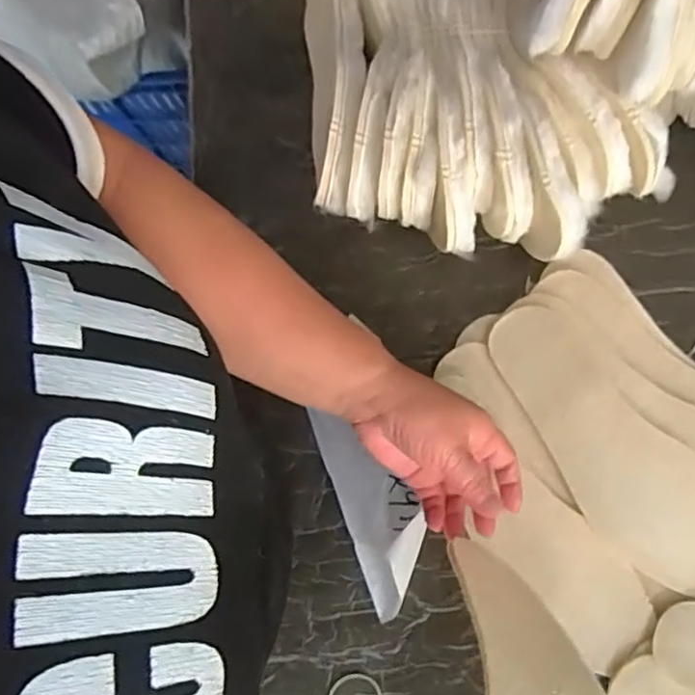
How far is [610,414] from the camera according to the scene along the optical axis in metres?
0.474

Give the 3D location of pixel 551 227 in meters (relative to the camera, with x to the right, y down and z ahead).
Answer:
(0.160, -0.090, 0.488)

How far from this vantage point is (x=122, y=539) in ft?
0.789

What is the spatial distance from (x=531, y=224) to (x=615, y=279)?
0.083m

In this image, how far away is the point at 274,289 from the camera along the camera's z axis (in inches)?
16.67

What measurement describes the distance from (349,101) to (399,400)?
0.263m

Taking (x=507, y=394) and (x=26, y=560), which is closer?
(x=26, y=560)

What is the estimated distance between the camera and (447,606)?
0.474 meters

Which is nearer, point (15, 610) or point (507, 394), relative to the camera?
point (15, 610)

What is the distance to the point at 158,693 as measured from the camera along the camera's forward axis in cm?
22.7

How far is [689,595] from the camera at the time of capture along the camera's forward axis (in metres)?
0.421

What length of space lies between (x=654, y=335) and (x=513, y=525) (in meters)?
0.192

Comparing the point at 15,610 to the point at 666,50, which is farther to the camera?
the point at 666,50

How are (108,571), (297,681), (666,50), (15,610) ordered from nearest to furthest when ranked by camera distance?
(15,610) → (108,571) → (666,50) → (297,681)

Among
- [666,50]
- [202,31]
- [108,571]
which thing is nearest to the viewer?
[108,571]

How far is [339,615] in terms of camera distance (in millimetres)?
488

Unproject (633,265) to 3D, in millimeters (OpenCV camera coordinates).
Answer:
(254, -71, 543)

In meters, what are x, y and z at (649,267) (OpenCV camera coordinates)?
(0.267, -0.070, 0.540)

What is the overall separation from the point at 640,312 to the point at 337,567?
321 mm

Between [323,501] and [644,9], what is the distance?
42.6cm

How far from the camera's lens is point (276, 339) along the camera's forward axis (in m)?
0.423

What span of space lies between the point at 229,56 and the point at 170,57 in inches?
12.20

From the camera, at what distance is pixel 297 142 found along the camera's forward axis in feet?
2.098
